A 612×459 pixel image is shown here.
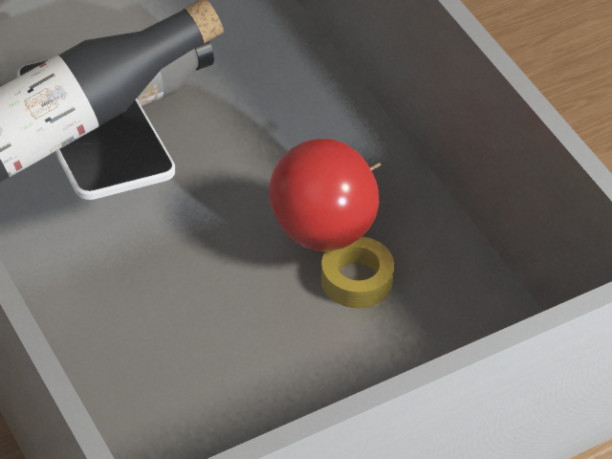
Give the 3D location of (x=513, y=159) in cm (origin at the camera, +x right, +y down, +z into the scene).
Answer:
(14.8, -5.0, 134.1)

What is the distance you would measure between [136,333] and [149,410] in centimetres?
6.9

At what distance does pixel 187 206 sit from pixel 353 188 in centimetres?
16.1

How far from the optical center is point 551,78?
155.0 centimetres

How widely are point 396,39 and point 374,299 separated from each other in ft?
0.685

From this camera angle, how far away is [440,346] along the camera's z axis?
1.363 meters

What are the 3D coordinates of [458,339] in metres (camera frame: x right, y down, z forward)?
(0.111, 0.080, 1.367)

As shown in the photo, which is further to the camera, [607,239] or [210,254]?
[210,254]

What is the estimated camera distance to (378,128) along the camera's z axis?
150.4cm

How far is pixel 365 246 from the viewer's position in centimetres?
139.9

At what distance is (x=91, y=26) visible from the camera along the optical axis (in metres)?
1.574

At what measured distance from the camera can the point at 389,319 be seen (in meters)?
1.378

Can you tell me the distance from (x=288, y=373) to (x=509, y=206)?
0.665 ft

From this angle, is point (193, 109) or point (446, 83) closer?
point (446, 83)

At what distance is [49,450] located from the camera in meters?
1.200

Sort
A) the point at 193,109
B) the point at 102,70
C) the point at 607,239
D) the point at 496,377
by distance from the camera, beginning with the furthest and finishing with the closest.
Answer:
the point at 193,109 > the point at 102,70 > the point at 607,239 > the point at 496,377

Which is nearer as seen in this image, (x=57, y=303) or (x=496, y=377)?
(x=496, y=377)

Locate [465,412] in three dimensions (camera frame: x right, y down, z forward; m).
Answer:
(0.100, 0.115, 1.184)

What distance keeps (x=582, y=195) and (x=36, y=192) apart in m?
0.434

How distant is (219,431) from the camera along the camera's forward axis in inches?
51.60

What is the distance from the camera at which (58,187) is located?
1456 millimetres

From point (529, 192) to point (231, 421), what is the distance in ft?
0.869

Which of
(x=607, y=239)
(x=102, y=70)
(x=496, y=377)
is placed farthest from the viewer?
(x=102, y=70)
